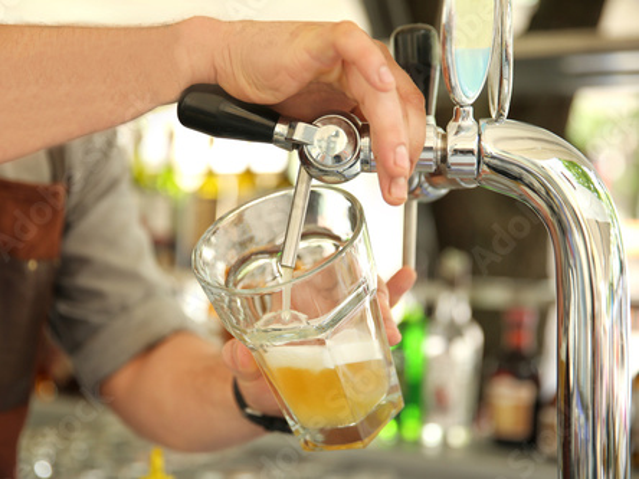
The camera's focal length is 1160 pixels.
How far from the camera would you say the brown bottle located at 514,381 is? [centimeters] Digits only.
164.9
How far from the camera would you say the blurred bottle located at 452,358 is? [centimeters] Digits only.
167.3
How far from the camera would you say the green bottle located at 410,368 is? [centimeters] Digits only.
175.4
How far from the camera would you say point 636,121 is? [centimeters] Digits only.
185.9
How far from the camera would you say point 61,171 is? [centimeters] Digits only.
128.1
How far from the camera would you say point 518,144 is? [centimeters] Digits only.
85.5
